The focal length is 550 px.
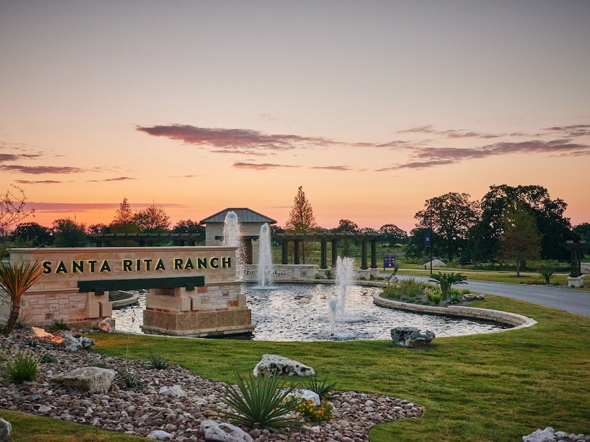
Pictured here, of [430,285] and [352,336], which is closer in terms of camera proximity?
[352,336]

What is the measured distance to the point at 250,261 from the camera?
5045 centimetres

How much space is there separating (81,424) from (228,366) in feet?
20.2

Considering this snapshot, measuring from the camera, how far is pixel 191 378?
1252 centimetres

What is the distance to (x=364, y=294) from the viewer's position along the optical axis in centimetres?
3642

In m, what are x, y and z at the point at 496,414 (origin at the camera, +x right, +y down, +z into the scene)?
(3.77, 3.63, 10.32)

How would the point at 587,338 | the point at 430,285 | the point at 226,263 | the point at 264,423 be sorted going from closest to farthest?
the point at 264,423 → the point at 587,338 → the point at 226,263 → the point at 430,285

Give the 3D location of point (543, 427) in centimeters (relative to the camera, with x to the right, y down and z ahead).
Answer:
(433, 361, 961)

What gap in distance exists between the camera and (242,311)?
22.8m

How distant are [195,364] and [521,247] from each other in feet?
136

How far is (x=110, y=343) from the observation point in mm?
17327

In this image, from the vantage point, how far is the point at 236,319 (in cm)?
2260

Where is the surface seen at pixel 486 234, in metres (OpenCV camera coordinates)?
(23.43, 1.71, 67.38)

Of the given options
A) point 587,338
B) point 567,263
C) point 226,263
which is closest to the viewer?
point 587,338

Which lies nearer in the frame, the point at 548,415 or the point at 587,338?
the point at 548,415

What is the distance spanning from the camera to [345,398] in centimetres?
1115

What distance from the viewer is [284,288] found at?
1596 inches

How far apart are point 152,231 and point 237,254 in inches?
823

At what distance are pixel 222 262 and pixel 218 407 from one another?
1349 centimetres

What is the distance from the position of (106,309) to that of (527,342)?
14.9 meters

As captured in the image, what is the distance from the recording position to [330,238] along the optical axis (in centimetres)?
5012

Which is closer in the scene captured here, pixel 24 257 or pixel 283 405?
pixel 283 405

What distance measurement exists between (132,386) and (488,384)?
7.68 m
